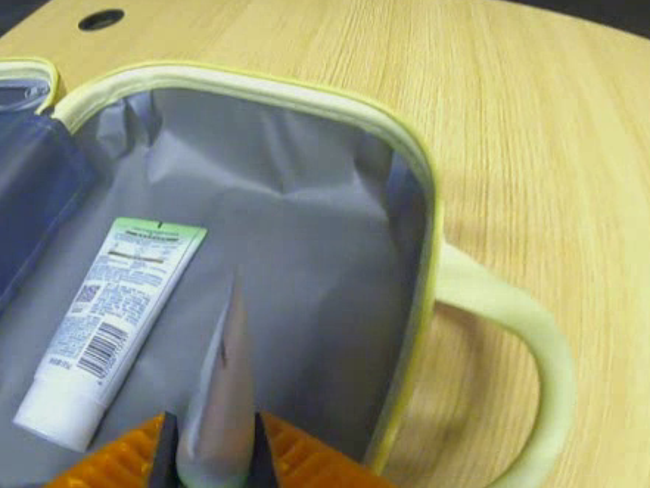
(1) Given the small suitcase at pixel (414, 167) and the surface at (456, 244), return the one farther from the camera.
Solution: The surface at (456, 244)
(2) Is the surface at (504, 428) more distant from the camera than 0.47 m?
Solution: No
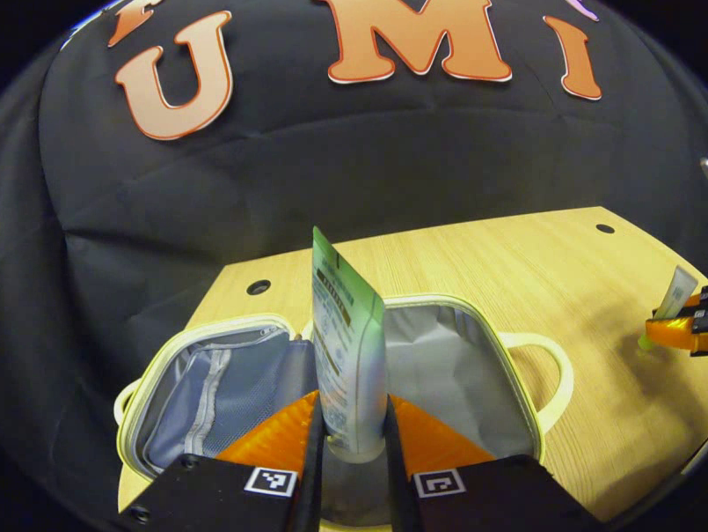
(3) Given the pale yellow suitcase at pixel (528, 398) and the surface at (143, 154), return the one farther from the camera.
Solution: The surface at (143, 154)
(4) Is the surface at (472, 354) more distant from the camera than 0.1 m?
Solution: Yes
